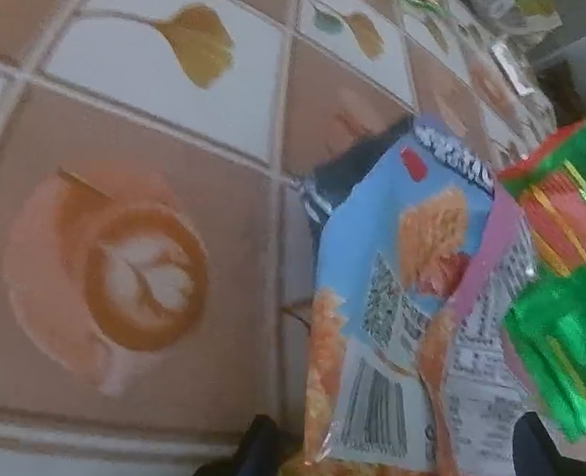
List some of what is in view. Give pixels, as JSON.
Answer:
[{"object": "blue packet", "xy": [397, 321]}]

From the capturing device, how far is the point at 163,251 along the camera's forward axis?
0.154 metres

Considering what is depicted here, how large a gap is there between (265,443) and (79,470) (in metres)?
0.056

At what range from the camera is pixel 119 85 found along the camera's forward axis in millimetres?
173

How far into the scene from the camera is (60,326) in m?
0.122

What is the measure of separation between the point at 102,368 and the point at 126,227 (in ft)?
0.159

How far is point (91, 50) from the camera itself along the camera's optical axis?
6.67 inches

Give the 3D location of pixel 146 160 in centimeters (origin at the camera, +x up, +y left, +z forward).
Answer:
(3.1, 5.7, 16.7)

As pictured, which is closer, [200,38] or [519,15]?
[200,38]

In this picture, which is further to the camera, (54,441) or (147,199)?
(147,199)

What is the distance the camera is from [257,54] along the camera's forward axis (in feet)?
0.756

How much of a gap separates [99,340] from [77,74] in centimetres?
10.6

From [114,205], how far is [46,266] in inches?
1.33

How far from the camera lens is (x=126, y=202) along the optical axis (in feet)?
0.508

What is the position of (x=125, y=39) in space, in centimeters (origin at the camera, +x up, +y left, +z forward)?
(9.0, 7.9, 18.2)

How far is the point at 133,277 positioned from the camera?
144 mm

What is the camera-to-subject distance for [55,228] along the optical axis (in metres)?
0.134

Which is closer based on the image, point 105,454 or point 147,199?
point 105,454
